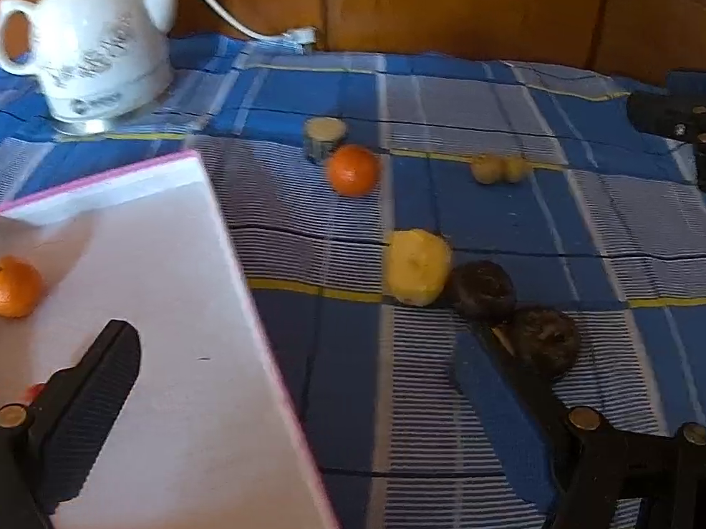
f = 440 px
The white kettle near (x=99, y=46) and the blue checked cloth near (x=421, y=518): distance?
roughly 0.441 metres
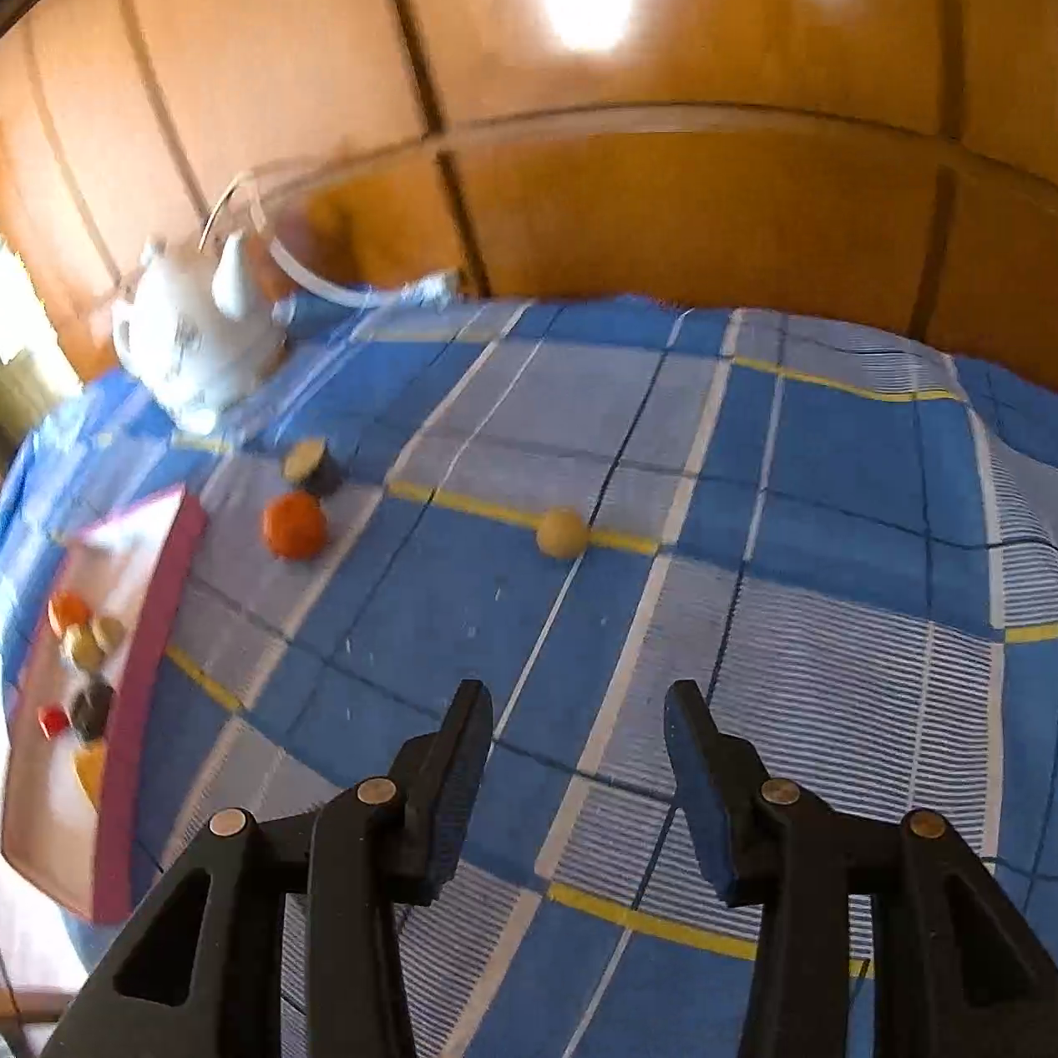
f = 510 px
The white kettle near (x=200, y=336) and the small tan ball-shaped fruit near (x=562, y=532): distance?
roughly 0.386 metres
